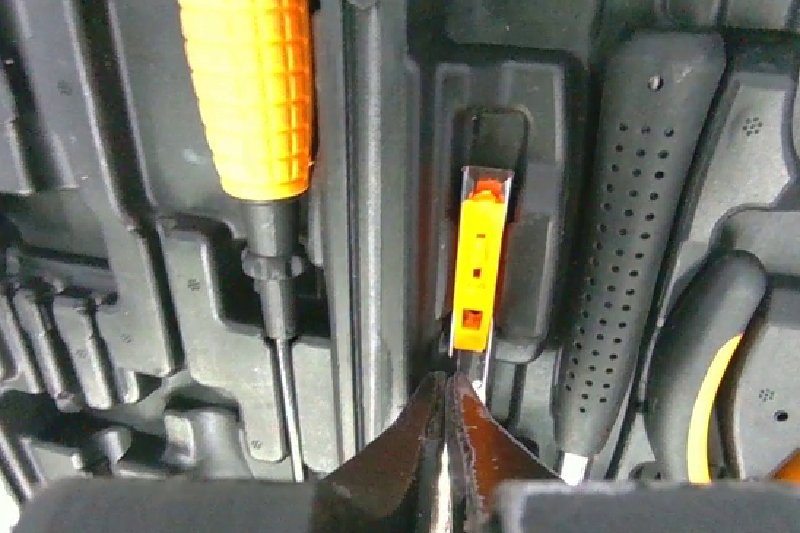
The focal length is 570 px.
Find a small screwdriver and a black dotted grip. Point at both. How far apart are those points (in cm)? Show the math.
Small screwdriver: at (244, 3), depth ≈ 11.1 cm
Black dotted grip: at (663, 76), depth ≈ 10.8 cm
Offset in the image plane ≈ 8.3 cm
Depth offset = 11.1 - 10.8 = 0.3 cm
Distance = sqrt(offset in the image plane^2 + depth offset^2) = sqrt(8.3^2 + 0.3^2) = 8.3 cm
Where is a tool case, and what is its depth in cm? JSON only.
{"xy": [695, 116], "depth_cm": 11.1}
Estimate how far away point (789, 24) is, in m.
0.11
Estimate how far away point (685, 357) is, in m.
0.13
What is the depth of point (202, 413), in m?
0.20
